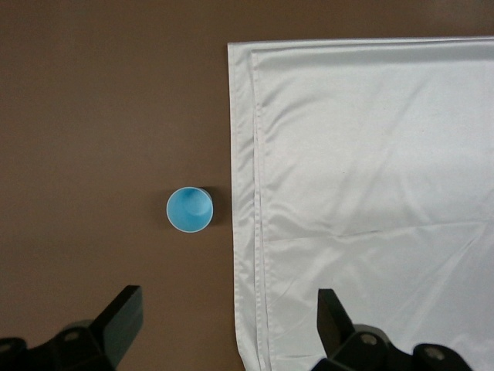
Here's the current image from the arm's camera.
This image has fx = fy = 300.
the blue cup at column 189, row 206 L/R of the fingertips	left
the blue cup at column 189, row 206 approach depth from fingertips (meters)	0.41
